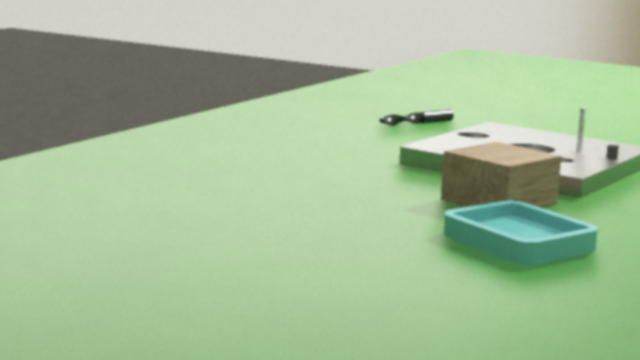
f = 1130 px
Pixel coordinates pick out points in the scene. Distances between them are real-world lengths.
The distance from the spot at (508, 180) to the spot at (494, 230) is 8.1 centimeters.
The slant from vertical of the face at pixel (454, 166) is 0 deg.
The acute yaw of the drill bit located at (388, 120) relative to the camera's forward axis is 55 deg.
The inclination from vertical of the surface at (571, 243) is 1 deg.
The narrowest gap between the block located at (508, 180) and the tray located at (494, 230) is 0.9 centimeters.
